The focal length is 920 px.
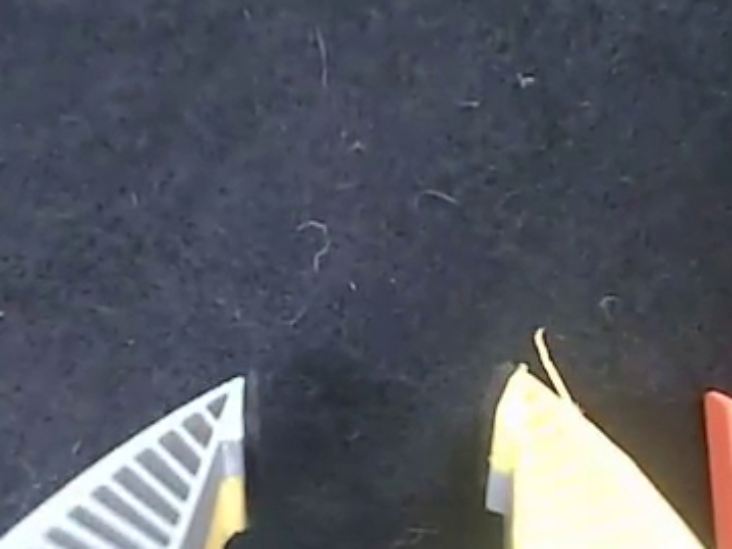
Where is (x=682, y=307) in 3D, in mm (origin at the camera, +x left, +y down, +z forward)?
(-46, 5, 139)

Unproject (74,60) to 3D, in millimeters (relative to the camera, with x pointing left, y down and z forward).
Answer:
(40, -29, 124)

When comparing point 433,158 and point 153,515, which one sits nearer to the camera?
point 153,515

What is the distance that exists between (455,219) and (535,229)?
0.012 metres

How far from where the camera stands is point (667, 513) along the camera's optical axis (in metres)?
0.101

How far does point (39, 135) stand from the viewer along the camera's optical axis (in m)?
0.124

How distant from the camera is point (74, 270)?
12.7 centimetres

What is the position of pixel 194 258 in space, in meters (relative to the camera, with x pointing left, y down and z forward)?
(0.024, -0.002, 0.128)

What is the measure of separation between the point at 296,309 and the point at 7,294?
4.0 cm

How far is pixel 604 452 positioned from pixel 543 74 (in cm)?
5.3

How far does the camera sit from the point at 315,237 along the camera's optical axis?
0.129m

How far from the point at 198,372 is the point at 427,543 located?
4.2 centimetres

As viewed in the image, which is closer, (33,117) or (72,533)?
(72,533)

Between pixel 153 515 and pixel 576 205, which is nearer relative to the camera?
pixel 153 515

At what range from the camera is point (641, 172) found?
0.136 m

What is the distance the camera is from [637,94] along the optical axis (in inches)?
5.29

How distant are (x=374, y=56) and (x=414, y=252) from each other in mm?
28

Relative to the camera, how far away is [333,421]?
13.2 cm

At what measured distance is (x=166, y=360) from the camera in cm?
12.9

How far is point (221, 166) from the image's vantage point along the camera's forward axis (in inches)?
4.99
